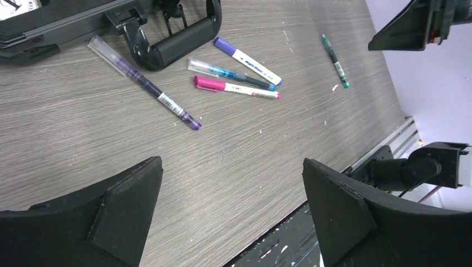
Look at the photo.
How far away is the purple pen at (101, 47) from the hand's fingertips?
approx. 7.5 inches
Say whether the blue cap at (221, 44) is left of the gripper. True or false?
true
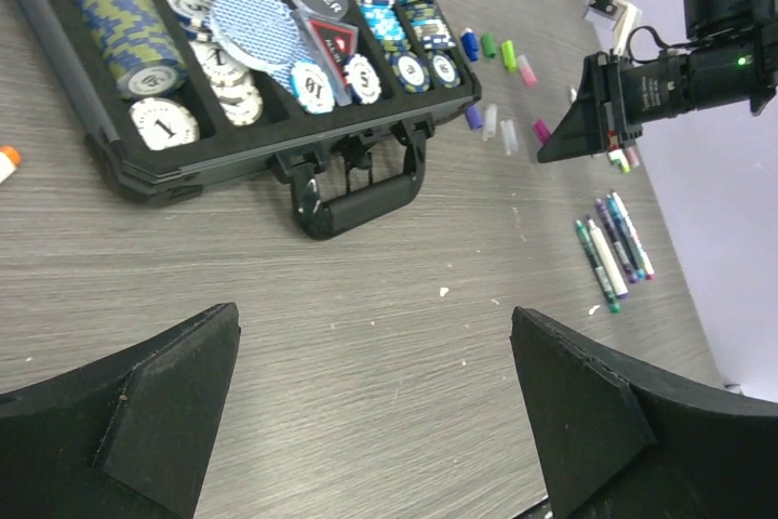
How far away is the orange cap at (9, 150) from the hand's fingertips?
approx. 8.9 inches
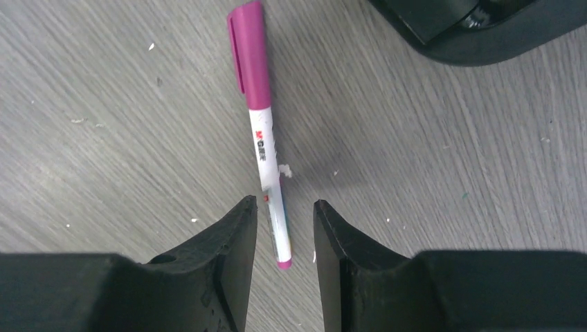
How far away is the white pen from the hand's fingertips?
approx. 3.4 inches
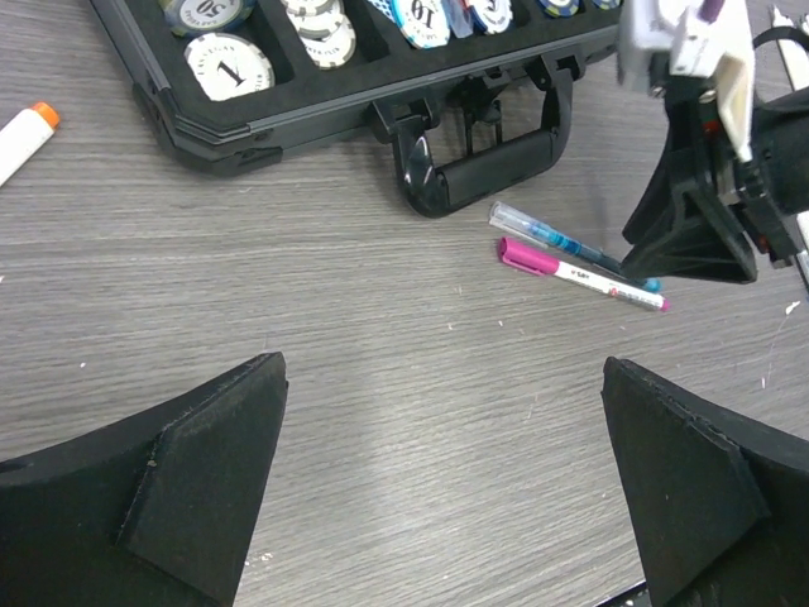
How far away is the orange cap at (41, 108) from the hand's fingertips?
approx. 8.4 inches
